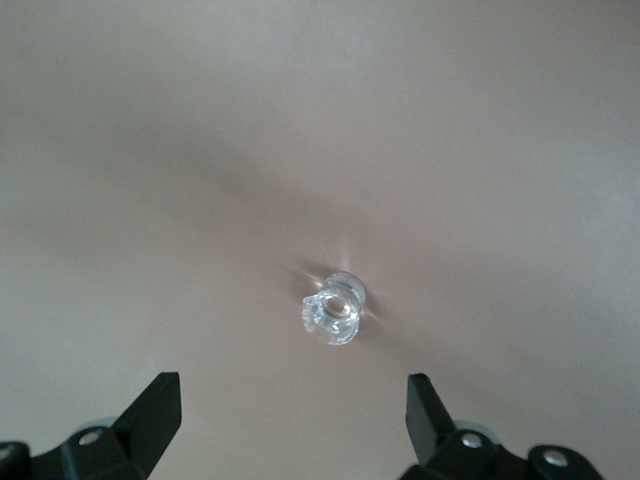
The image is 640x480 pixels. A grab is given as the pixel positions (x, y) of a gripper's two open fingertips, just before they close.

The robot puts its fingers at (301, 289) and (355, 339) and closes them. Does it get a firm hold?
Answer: Yes

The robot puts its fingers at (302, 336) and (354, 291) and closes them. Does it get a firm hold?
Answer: No

